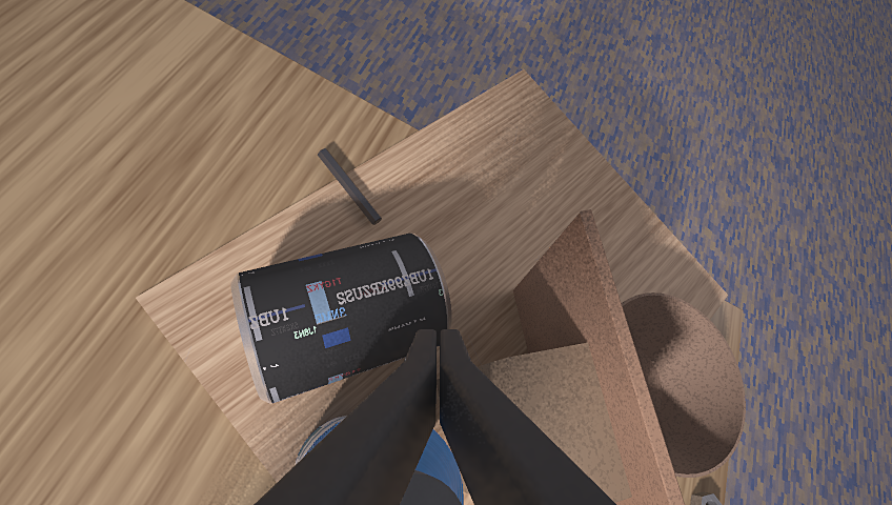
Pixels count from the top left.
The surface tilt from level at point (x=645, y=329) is 55°.
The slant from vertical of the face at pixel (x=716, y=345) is 12°.
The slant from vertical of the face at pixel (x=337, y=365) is 34°.
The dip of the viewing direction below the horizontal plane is 63°.
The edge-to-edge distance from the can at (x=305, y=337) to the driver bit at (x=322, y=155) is 1.3 inches.
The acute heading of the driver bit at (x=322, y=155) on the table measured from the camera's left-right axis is 49°.
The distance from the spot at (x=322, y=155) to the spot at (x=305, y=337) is 6.3 inches.
